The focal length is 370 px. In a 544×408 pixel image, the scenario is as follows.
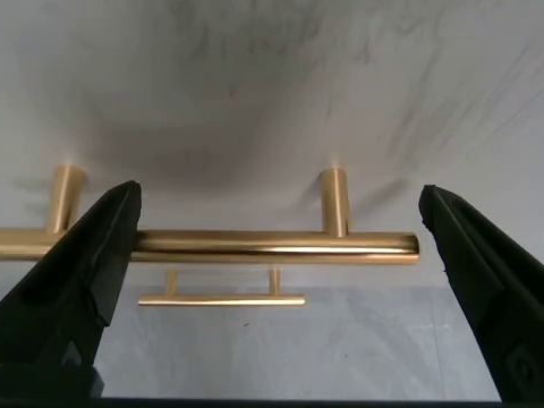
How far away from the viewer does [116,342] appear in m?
0.492

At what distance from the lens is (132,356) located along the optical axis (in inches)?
19.27

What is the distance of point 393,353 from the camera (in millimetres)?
510

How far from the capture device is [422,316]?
1.739 ft

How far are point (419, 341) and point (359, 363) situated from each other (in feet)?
0.297

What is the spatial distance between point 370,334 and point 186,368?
253 mm

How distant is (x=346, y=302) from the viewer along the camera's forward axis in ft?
1.737

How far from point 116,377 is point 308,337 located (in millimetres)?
262

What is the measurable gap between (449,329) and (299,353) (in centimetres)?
21.4

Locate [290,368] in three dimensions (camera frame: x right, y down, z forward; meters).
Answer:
(0.024, 0.220, 0.494)

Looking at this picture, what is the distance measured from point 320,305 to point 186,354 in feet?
0.640

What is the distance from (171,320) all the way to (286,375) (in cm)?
17.2

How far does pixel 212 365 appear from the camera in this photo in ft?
1.609

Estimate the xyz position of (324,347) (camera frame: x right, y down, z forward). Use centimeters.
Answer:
(7.1, 19.5, 50.6)

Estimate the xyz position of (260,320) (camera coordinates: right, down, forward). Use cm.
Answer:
(-1.7, 16.2, 51.4)

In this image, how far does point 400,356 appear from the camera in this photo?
509 millimetres

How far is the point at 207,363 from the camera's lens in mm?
491

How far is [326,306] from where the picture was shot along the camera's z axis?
0.525 meters
